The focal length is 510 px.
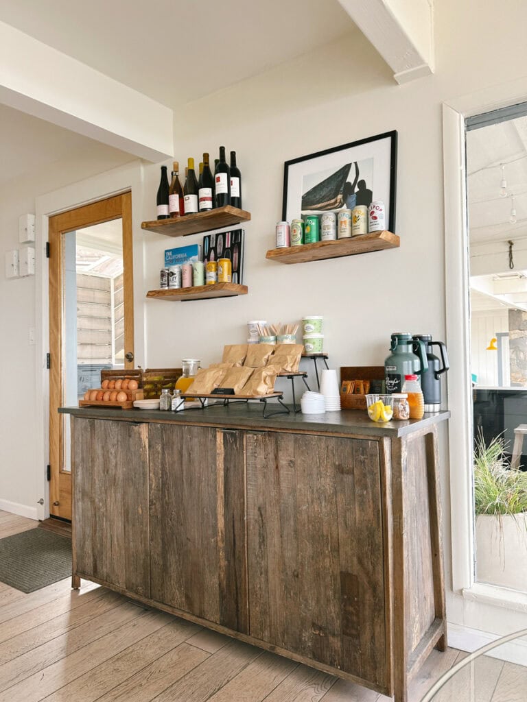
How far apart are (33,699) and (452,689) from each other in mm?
1527

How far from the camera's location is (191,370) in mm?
2594

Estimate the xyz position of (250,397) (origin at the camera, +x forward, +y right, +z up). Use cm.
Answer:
(200, -5, -19)

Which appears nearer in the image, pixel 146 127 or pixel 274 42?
pixel 274 42

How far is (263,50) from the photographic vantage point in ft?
7.98

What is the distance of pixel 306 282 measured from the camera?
2418 millimetres

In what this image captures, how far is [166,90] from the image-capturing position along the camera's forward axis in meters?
2.79

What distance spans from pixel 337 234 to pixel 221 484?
1.15 meters

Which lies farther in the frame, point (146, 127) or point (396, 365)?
point (146, 127)

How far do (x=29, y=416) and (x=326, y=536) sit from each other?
2.92m

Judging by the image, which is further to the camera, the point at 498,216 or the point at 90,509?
the point at 90,509

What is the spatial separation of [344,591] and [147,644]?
0.90 metres

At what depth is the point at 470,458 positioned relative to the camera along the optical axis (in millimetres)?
1994

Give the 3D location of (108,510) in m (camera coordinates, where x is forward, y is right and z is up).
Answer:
(2.37, -0.73, -0.75)

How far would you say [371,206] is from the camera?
2.09m

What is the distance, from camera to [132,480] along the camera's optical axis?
2268mm

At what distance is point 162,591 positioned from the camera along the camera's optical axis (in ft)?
7.06

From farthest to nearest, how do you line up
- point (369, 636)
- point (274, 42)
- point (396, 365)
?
point (274, 42)
point (396, 365)
point (369, 636)

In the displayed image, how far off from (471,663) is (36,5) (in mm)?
2694

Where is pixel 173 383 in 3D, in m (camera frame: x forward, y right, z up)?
(2.66, -0.47, -0.17)

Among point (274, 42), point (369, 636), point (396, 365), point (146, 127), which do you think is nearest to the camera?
point (369, 636)

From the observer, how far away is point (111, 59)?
2512 mm

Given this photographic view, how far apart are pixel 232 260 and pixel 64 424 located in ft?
6.21
